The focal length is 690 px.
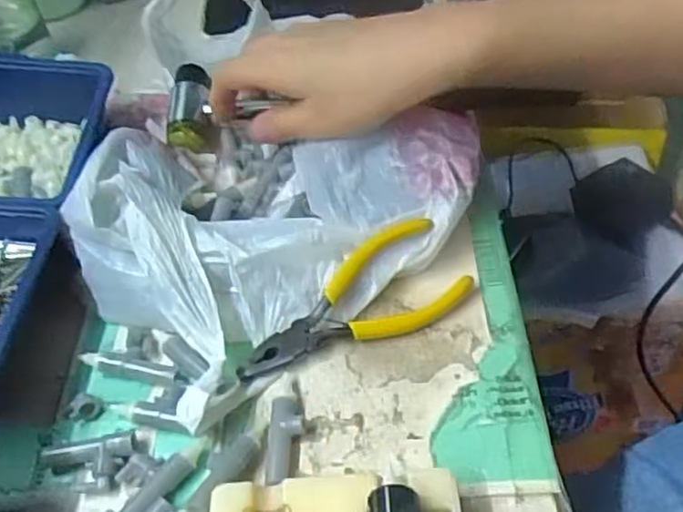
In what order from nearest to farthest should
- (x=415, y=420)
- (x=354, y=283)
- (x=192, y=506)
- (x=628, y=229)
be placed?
(x=192, y=506), (x=415, y=420), (x=354, y=283), (x=628, y=229)

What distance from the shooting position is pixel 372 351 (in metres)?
0.315

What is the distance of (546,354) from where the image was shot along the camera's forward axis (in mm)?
688

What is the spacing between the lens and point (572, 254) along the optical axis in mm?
718

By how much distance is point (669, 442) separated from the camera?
0.354 meters

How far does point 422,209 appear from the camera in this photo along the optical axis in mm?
338

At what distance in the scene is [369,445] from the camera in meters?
0.284

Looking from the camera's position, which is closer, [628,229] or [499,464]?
[499,464]

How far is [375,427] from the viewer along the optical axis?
289 mm

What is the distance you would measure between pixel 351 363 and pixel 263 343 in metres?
0.041

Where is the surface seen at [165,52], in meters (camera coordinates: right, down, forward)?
(-0.109, -0.127, 0.430)

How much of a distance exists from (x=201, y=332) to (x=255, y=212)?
89mm

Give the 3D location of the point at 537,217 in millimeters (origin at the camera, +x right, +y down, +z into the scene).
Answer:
(215, -43, 761)

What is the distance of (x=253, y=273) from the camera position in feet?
1.052

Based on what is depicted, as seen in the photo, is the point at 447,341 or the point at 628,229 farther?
the point at 628,229

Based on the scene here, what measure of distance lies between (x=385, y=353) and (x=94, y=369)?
0.132 m

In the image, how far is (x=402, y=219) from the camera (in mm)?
335

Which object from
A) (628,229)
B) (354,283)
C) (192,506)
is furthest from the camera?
(628,229)

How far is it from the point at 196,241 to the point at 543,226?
0.513 meters

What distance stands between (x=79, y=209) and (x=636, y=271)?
560 millimetres

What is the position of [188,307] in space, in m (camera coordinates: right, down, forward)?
(-0.069, 0.023, 0.310)

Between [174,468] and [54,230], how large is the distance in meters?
0.139

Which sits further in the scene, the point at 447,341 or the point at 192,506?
the point at 447,341
